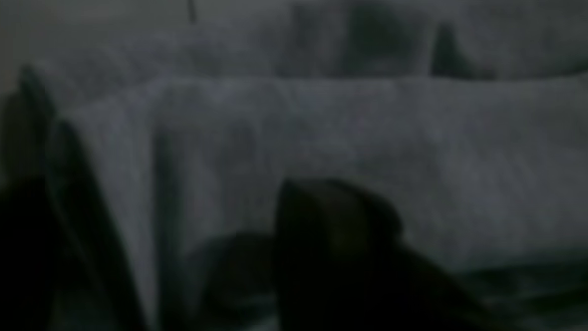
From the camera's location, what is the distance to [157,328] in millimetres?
119

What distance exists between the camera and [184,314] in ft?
0.404

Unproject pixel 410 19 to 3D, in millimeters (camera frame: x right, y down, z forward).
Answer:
(32, -41, 175)

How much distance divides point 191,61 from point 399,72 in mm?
62

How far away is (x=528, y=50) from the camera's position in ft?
0.636

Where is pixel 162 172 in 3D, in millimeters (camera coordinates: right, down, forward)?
(-31, 2, 124)

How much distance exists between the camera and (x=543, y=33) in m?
0.198

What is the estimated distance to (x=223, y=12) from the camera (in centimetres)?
16.0

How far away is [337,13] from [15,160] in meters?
0.099

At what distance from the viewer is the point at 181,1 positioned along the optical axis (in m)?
0.155

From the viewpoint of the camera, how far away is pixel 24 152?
131 mm

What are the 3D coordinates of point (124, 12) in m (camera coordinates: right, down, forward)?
(-0.046, -0.041, 0.148)

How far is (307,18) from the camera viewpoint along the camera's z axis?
6.52 inches

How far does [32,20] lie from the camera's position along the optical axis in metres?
0.137
